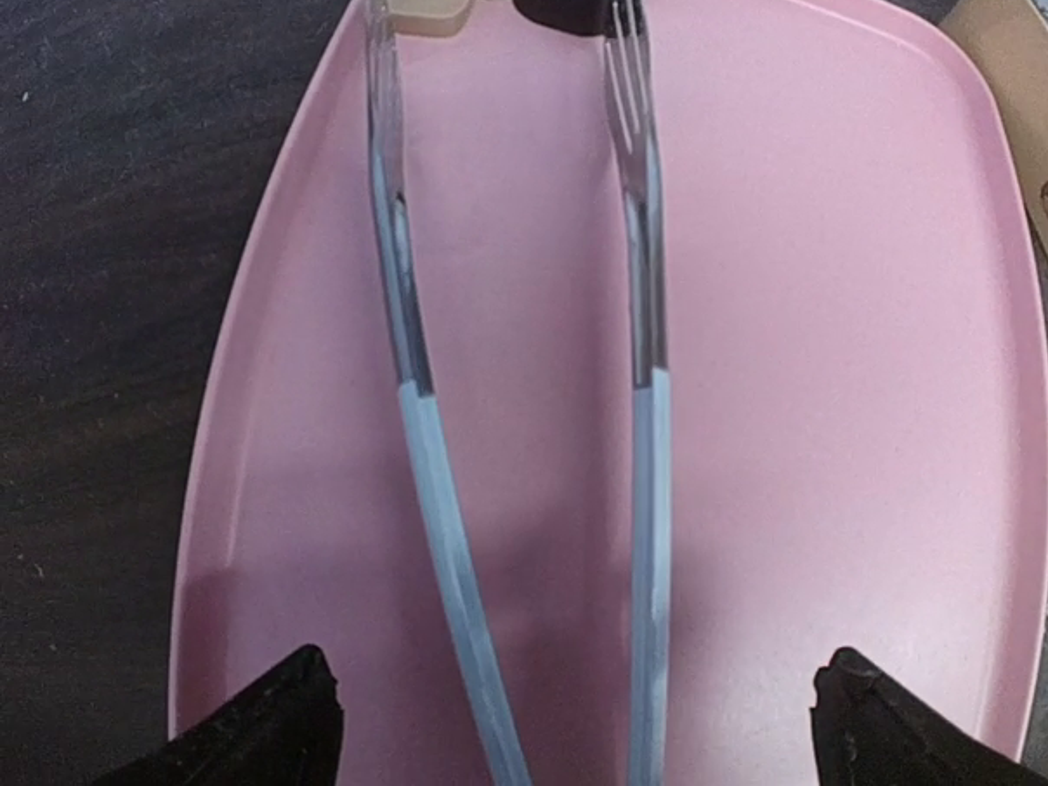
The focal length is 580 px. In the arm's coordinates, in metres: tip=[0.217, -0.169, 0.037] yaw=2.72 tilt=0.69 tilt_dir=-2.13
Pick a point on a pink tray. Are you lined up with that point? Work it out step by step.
Pink tray: at (864, 438)
Where the gripper would land if it went straight down: (562, 659)
Error right in the picture: about 0.077 m
Error up in the picture: about 0.051 m
Picture right, in the arm's axes = (cos(yaw), sin(yaw)) = (cos(2.72), sin(2.72)) = (-0.912, 0.409)
Picture up, in the arm's axes = (-sin(yaw), cos(yaw)) = (-0.409, -0.912)
Move = error right * picture right + error up * picture up = 0.077 * (-0.912, 0.409) + 0.051 * (-0.409, -0.912) = (-0.091, -0.015) m
New position = tip + move = (0.217, -0.169) + (-0.091, -0.015) = (0.126, -0.184) m
Length of the move = sqrt((-0.091)^2 + (-0.015)^2) = 0.092 m
Lined up (within 0.02 m)? 0.092 >= 0.02, so no
